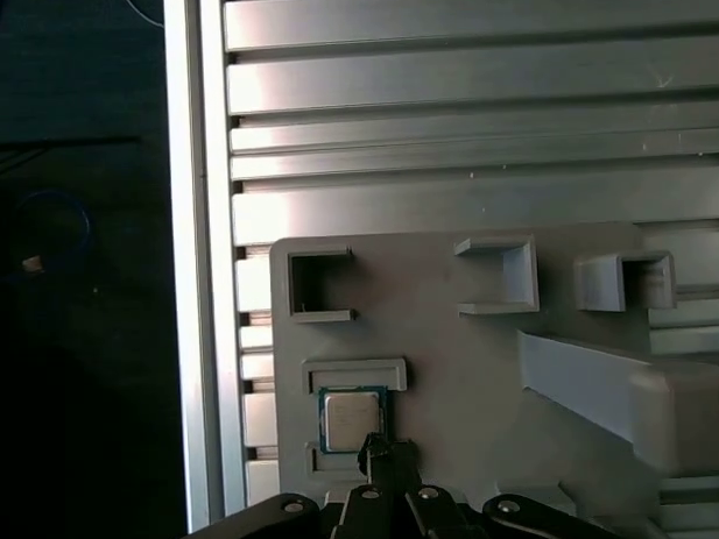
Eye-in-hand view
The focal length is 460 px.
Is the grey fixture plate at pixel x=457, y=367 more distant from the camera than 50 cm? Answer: Nope
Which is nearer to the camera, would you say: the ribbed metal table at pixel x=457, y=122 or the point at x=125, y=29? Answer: The ribbed metal table at pixel x=457, y=122
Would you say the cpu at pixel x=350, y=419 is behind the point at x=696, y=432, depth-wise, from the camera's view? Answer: Yep
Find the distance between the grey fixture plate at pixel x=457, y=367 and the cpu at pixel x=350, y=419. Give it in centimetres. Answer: Roughly 6.8 cm
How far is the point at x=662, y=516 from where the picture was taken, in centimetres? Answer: Roughly 26.3 cm
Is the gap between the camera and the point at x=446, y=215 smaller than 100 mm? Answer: Nope
